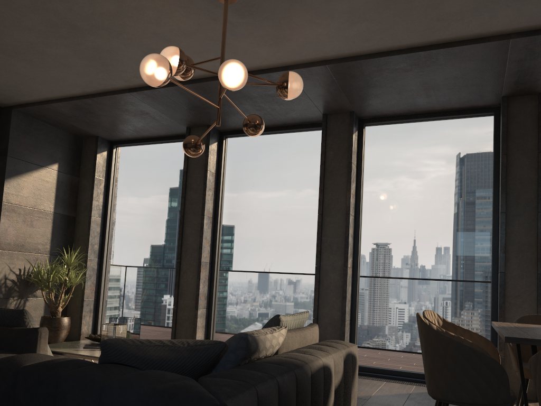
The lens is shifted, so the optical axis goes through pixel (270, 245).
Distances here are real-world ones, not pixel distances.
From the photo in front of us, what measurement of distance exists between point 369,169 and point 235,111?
5.72ft

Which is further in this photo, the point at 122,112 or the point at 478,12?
the point at 122,112

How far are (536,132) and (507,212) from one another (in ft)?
2.75

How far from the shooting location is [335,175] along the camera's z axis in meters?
5.43

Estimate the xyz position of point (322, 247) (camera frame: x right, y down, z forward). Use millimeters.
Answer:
(603, 16, 5407)

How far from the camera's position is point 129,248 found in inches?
269

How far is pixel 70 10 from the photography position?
375cm

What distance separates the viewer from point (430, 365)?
2491mm

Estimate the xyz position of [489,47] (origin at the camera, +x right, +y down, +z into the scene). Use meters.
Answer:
(1.82, -1.64, 3.87)

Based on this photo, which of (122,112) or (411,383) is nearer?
(411,383)

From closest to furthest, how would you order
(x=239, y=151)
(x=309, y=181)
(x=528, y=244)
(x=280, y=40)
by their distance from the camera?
(x=280, y=40) < (x=528, y=244) < (x=309, y=181) < (x=239, y=151)

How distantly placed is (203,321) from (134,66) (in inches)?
124

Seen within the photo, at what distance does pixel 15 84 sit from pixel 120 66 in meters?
1.52

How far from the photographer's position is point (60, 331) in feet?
19.9

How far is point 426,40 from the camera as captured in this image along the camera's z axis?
3901 mm

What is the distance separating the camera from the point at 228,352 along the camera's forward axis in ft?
6.73

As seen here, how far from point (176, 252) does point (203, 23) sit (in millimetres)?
3379

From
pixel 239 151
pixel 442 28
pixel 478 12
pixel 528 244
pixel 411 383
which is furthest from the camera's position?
pixel 239 151

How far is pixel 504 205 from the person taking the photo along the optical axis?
467 centimetres

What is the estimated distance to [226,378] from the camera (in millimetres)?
1755

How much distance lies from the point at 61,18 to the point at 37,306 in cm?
395

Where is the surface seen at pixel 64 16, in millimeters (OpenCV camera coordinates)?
(-1693, -1889, 3840)
